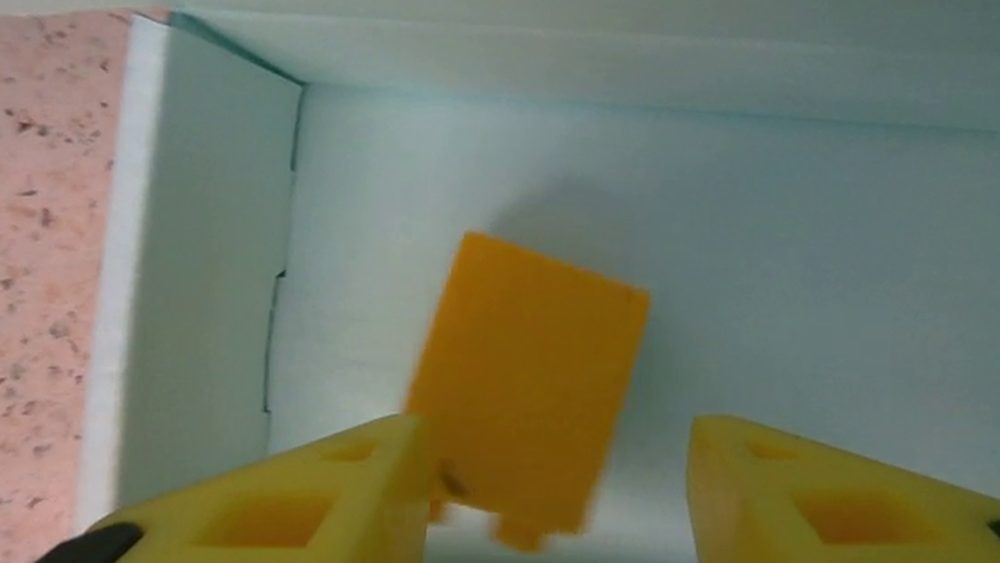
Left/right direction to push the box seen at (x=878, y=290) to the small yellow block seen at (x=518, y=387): left.
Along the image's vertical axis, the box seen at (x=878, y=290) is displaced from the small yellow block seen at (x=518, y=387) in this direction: up.
